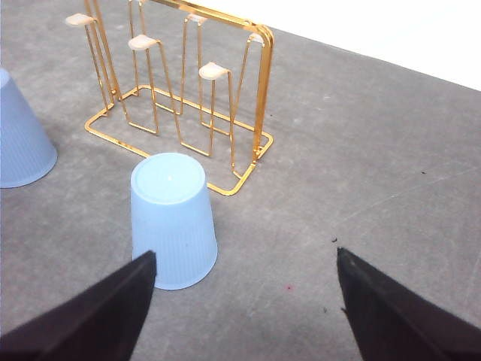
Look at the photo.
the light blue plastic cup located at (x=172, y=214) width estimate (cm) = 7
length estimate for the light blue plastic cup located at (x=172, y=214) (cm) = 13
